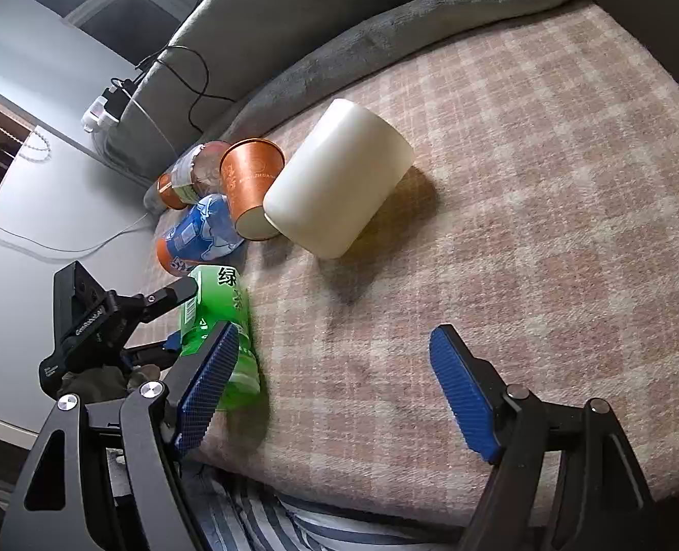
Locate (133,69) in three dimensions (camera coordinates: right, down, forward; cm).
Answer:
(-56.3, -54.4, 57.9)

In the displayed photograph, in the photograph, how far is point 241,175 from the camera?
0.267 m

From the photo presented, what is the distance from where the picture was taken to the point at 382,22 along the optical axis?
240mm

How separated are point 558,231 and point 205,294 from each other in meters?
0.252

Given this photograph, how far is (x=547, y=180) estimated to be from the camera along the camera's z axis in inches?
5.96

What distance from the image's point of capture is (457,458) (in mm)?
135

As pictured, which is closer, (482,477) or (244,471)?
(482,477)

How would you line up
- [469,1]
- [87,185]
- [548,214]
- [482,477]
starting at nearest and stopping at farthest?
1. [482,477]
2. [548,214]
3. [469,1]
4. [87,185]

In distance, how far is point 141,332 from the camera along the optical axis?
0.450m

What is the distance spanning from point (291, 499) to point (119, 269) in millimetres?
588

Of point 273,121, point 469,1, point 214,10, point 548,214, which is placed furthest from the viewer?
point 273,121

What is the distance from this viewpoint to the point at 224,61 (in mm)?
328

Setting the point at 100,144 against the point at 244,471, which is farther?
the point at 100,144

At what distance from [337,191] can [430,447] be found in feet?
0.514

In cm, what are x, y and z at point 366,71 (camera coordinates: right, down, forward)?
(3.1, -22.3, 29.3)

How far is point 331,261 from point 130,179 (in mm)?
637

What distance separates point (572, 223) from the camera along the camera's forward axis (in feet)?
0.442

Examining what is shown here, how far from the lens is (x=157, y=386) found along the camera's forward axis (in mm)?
73

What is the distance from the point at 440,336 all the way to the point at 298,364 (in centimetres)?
13.9

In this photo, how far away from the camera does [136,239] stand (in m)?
0.606

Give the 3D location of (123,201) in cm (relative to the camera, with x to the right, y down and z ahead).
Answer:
(-49.4, -15.8, 58.5)

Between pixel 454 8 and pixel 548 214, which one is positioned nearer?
pixel 548 214

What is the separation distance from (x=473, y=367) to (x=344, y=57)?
0.332 metres
